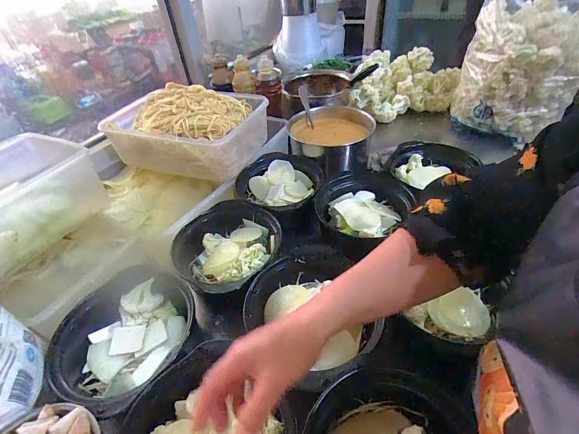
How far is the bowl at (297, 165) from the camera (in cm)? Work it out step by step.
Opposite edges: (234, 183), (321, 183)
Physical size ≈ 18.2 cm
Size in the image = 321 − 234 = 87 px
Focal length ≈ 310 px
Distance = focal length × physical size / size in the image = 310 × 18.2 / 87 = 64.9 cm
